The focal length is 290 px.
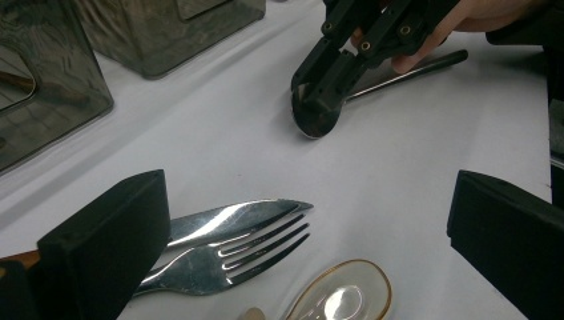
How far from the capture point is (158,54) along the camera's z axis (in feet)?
0.669

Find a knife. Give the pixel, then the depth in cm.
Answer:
[233,218], 14.7 cm

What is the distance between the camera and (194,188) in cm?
15.8

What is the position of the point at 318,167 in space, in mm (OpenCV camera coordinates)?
(22, 4, 176)

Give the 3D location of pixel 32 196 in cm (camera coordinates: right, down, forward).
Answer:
(-12.7, 1.9, 14.6)

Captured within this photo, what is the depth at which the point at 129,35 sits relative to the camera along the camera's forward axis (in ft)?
0.619

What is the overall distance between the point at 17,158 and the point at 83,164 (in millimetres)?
31

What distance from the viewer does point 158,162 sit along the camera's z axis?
168 mm

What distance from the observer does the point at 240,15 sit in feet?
0.853

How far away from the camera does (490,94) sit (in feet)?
0.802

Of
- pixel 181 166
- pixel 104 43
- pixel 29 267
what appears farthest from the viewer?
pixel 104 43

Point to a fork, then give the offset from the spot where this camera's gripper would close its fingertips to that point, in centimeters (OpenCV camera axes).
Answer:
(220,258), offset (-3.8, 3.7, 1.9)

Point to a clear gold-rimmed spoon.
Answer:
(342, 298)

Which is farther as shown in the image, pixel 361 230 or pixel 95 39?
pixel 95 39

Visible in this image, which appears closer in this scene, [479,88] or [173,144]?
[173,144]

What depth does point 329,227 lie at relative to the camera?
0.150 m

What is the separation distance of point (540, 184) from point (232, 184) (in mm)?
193

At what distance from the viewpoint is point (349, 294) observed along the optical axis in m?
0.129

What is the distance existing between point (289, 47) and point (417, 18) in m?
0.129

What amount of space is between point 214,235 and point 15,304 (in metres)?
0.095
